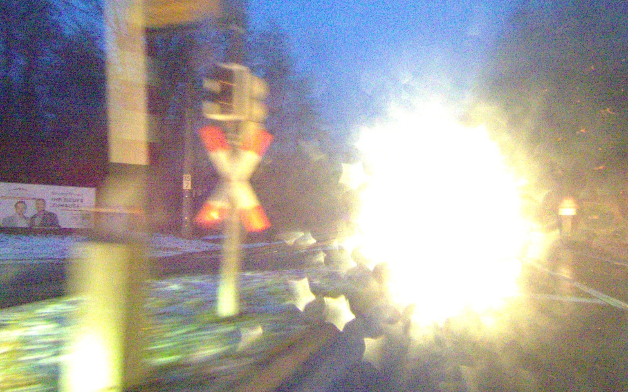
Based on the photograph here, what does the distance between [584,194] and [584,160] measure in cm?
511

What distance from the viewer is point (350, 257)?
36.5 feet

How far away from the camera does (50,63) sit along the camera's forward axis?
2605mm

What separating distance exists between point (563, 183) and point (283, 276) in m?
27.5

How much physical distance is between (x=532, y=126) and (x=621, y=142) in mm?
8574

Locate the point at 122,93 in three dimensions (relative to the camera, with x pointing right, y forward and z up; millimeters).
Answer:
(-1373, 2841, 706)

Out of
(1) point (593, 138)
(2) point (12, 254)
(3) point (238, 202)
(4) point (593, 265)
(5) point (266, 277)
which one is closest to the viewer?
(3) point (238, 202)

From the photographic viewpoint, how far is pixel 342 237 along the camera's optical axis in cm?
2358

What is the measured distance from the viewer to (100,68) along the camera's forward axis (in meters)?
2.73

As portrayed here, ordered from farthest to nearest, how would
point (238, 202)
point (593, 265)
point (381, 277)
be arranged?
point (593, 265), point (381, 277), point (238, 202)

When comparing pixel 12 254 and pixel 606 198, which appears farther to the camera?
pixel 606 198

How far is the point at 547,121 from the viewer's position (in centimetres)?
3072

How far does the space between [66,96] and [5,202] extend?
50.9 feet

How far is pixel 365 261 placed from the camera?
35.6ft

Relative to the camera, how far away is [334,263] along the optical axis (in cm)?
1023

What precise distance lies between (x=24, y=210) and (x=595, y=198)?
3526cm

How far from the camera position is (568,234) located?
28.7m

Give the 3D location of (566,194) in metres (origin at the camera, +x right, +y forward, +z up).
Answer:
(17.30, 28.68, 0.06)

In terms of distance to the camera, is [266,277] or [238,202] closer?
[238,202]

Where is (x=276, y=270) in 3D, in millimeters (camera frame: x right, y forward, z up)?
(-814, 8489, -1539)

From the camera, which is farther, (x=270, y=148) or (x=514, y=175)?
(x=514, y=175)

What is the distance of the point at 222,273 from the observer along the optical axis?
8.19m

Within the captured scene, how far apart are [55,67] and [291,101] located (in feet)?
9.00
